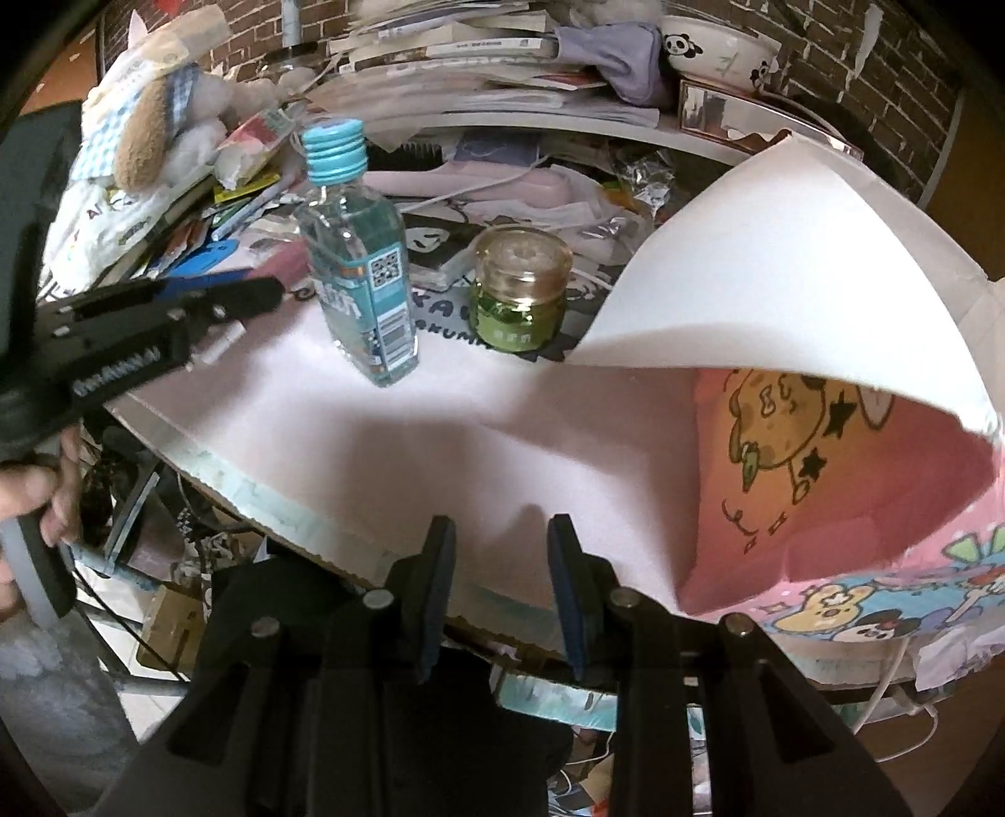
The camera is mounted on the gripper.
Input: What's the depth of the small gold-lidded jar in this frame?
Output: 15.5 cm.
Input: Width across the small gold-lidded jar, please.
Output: 4.1 cm.
